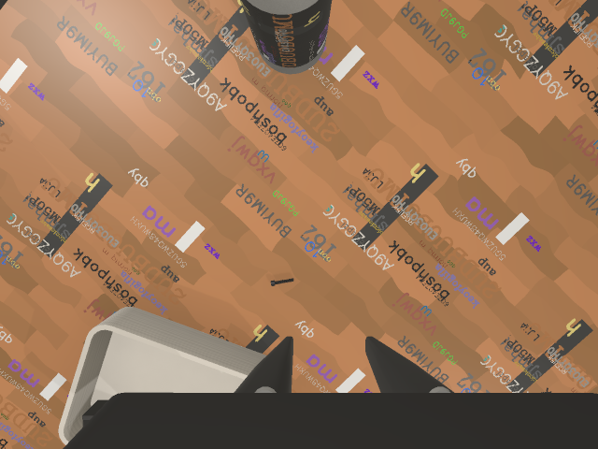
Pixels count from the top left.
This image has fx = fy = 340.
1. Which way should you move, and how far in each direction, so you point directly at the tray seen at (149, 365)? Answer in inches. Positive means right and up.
(-5.5, -3.6)
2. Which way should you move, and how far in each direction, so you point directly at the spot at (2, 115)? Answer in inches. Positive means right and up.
(-9.7, 4.5)
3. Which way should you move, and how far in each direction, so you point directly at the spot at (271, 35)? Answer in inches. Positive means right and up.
(-1.1, 5.6)
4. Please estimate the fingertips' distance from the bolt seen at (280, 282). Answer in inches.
6.2
